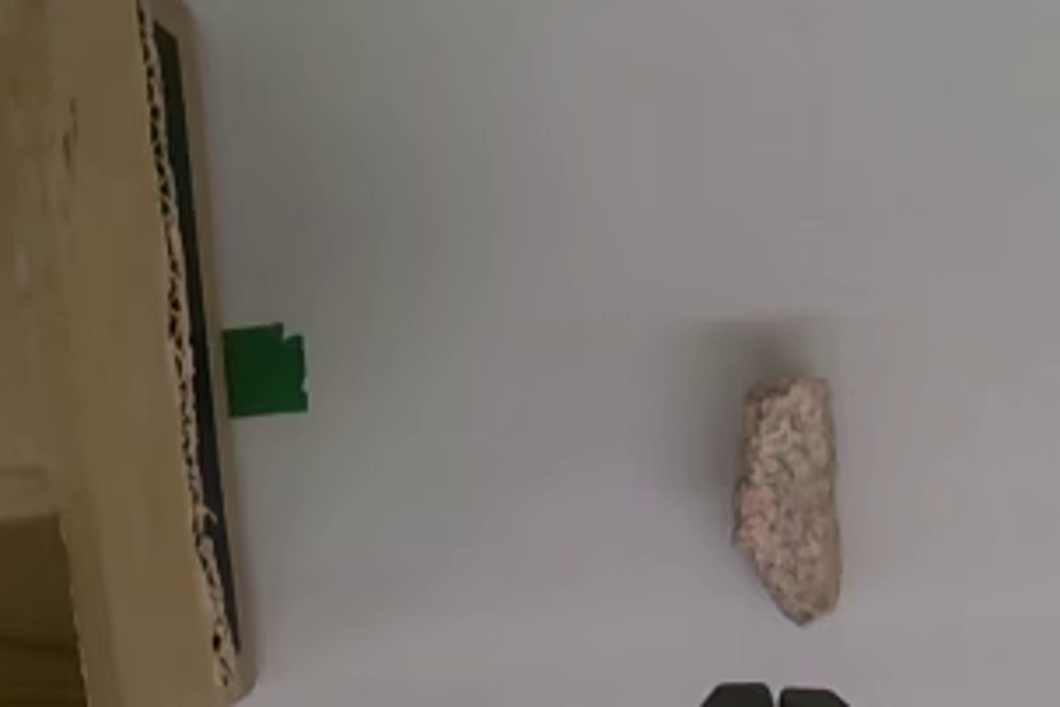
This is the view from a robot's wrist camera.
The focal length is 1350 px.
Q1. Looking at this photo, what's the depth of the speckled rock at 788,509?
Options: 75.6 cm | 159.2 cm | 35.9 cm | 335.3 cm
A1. 35.9 cm

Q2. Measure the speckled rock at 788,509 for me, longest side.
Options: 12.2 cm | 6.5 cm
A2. 6.5 cm

